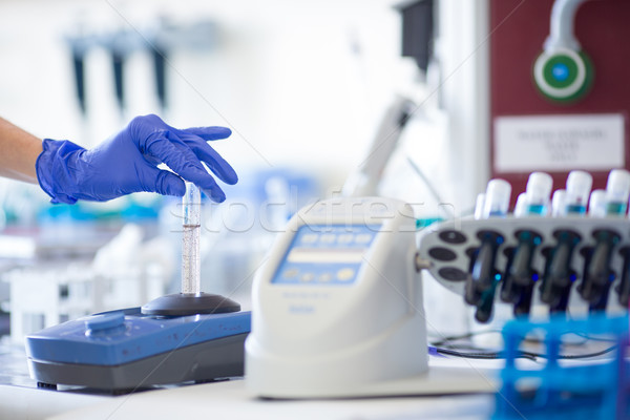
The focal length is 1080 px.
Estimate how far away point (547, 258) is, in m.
0.803
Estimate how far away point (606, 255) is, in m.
0.782
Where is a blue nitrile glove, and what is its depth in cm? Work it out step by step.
Pixel: (134, 164)
Endpoints: (38, 172), (221, 158)
Apparent size = sqrt((221 - 38)^2 + (172 - 158)^2) = 184 px
Actual size ≈ 18.2 cm
Depth = focal length * actual size / apparent size = 1080 * 18.2 / 184 = 106.8 cm
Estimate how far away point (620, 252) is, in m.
0.793
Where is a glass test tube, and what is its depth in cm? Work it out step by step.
Pixel: (191, 239)
Endpoints: (190, 293), (191, 183)
Apparent size = sqrt((191 - 190)^2 + (293 - 183)^2) = 110 px
Actual size ≈ 10.1 cm
Depth = focal length * actual size / apparent size = 1080 * 10.1 / 110 = 99.2 cm
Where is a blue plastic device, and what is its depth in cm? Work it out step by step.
Pixel: (138, 350)
Endpoints: (28, 356), (243, 343)
Apparent size = sqrt((243 - 28)^2 + (356 - 343)^2) = 215 px
Actual size ≈ 17.2 cm
Depth = focal length * actual size / apparent size = 1080 * 17.2 / 215 = 86.4 cm
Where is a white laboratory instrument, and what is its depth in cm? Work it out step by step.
Pixel: (344, 309)
Endpoints: (326, 202), (359, 395)
Apparent size = sqrt((359 - 326)^2 + (395 - 202)^2) = 196 px
Actual size ≈ 14.6 cm
Depth = focal length * actual size / apparent size = 1080 * 14.6 / 196 = 80.4 cm
